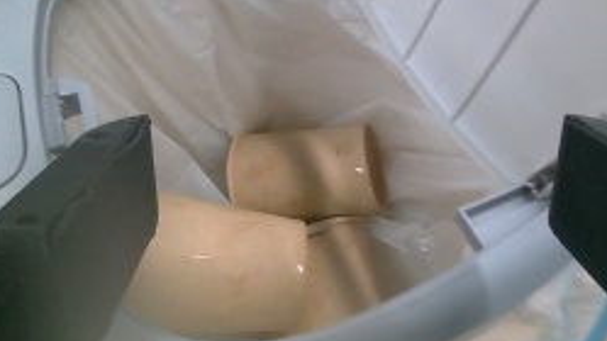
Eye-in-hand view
gripper aperture needed for the cup at [305, 174]?
Answer:
Approximately 54 mm
How long is the cup at [305, 174] please?
Answer:
Approximately 91 mm
